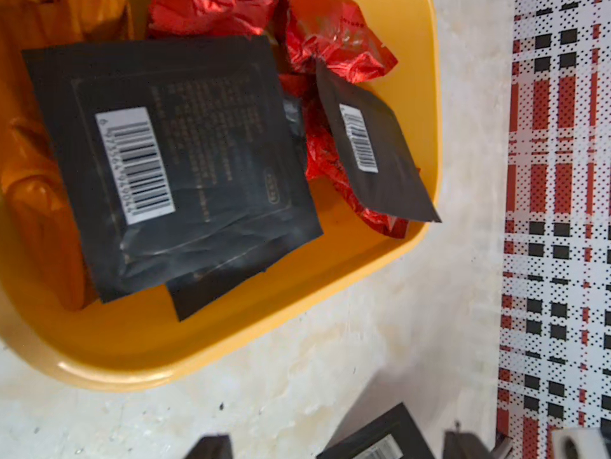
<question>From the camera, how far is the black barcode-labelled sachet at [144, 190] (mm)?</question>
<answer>149</answer>
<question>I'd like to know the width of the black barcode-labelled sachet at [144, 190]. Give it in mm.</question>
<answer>16</answer>
